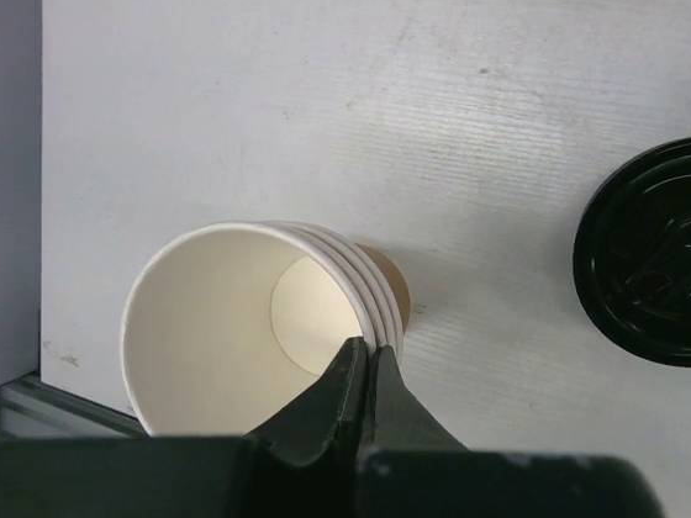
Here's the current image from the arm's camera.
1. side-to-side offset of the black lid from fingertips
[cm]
12.4 centimeters to the right
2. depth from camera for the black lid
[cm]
19.8 centimeters
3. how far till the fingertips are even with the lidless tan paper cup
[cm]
4.2 centimeters
